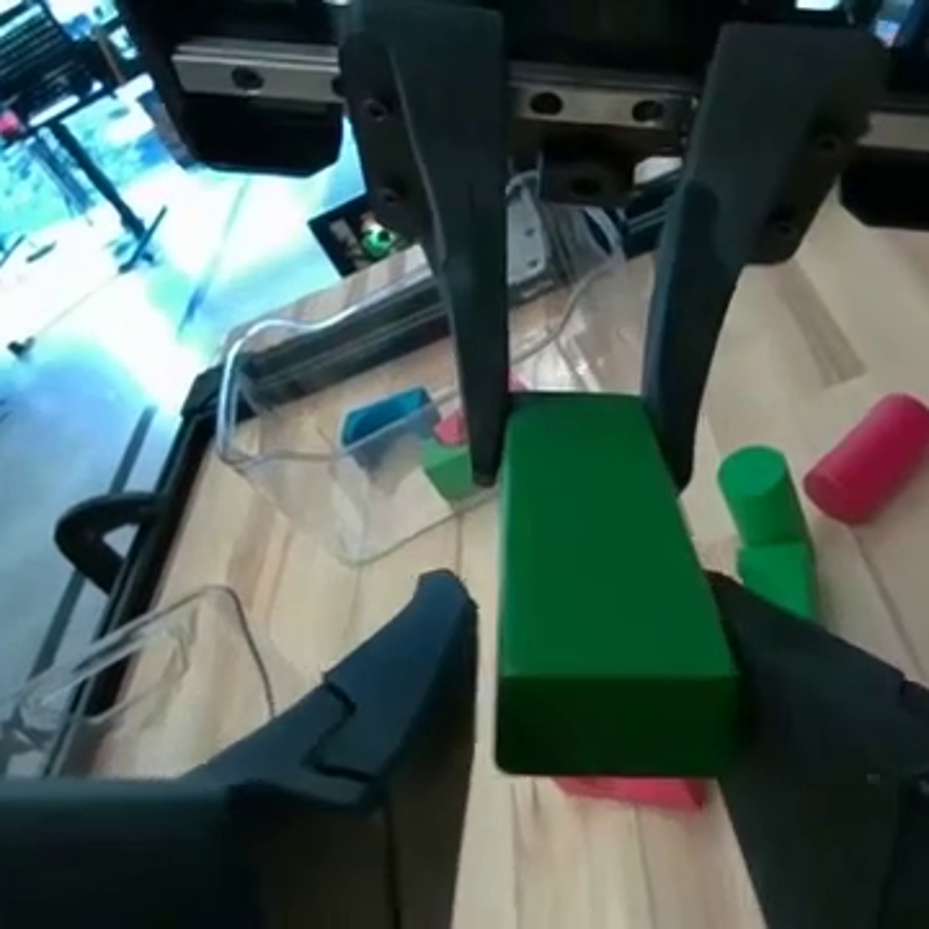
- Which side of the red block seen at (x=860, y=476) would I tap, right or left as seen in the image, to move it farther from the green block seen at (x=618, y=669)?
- Left
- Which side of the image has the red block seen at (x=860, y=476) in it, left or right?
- Right
